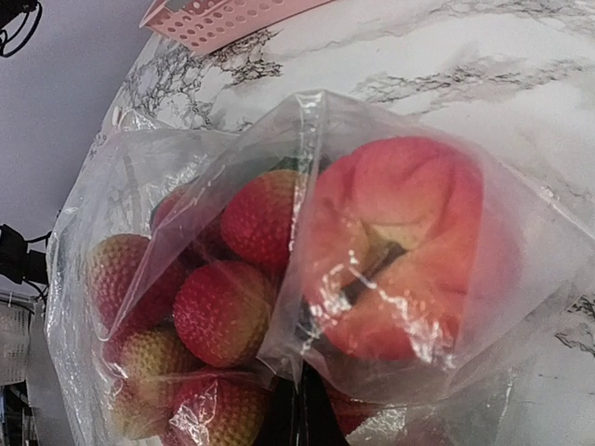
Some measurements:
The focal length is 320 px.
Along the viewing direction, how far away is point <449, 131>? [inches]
5.0 inches.
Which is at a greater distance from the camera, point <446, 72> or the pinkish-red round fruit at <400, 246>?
That's point <446, 72>.
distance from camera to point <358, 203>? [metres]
Approximately 0.085 metres.
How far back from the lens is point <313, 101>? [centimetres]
Maybe 18.3 centimetres.
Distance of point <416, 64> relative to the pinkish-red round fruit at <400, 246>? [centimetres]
Roughly 12.0 centimetres.
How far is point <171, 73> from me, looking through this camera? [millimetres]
I'd estimate 380 millimetres.
